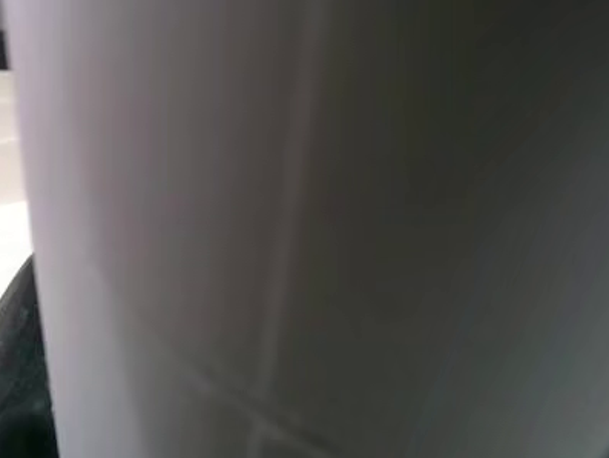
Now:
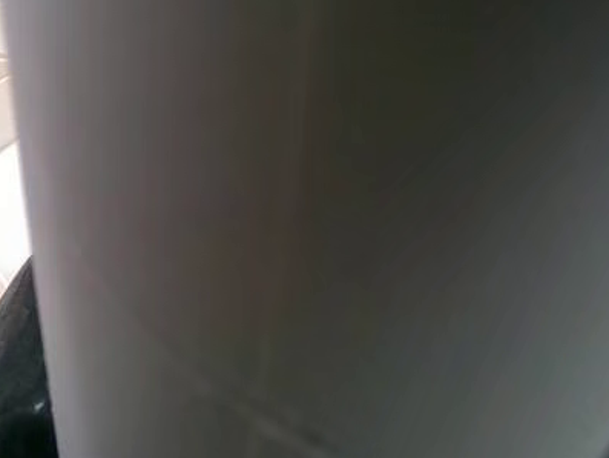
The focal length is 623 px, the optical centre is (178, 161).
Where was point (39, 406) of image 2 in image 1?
on the gripper
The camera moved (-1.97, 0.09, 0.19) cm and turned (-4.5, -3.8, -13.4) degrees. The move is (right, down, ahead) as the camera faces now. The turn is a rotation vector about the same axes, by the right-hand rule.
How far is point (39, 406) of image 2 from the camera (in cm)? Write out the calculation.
Match in image 1: it moves with the camera, so can't triangulate
Depth by eye ≈ 6.4 cm
